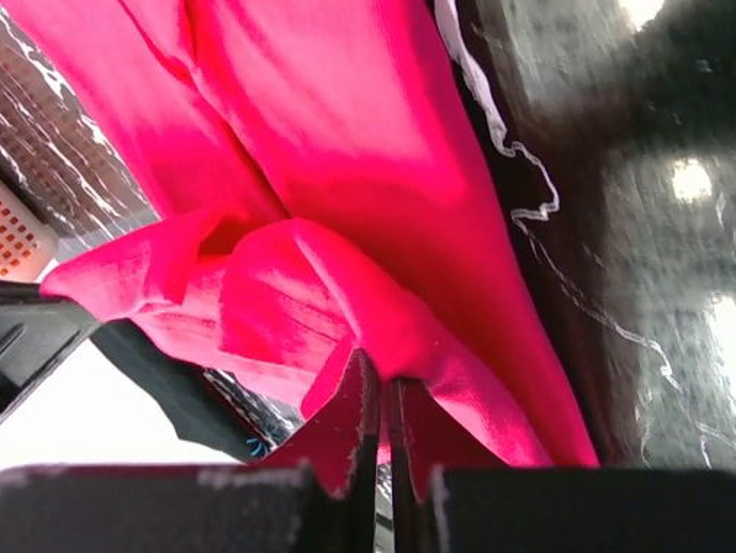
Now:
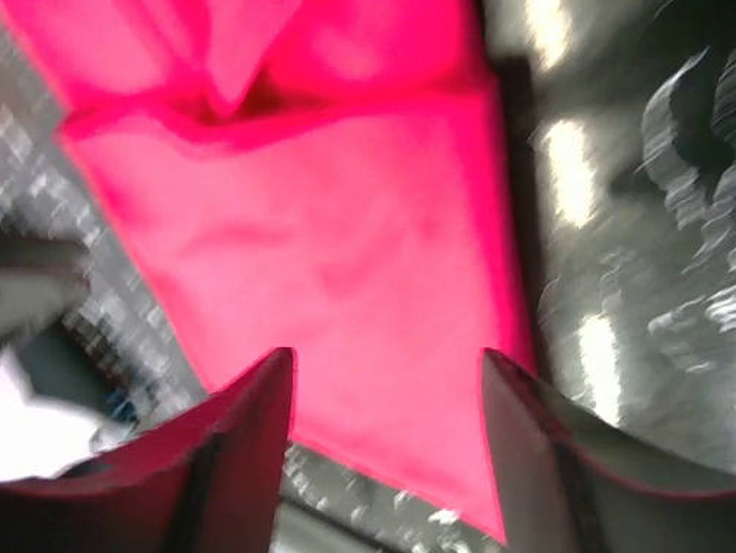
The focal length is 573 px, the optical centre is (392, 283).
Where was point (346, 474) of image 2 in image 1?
hidden
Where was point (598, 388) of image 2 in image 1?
hidden
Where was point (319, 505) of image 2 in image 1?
hidden
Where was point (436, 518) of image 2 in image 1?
out of view
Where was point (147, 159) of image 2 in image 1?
hidden
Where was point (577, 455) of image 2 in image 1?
on the gripper
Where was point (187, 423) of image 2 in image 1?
on the gripper
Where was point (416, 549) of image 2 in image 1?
out of view
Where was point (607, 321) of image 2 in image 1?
hidden
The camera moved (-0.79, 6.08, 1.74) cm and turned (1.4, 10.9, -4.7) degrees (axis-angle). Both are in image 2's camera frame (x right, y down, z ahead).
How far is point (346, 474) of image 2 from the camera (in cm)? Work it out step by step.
In image 1: hidden, so can't triangulate
Depth ≈ 39.9 cm
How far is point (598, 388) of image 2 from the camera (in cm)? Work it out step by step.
In image 1: hidden, so can't triangulate
Depth ≈ 20.2 cm
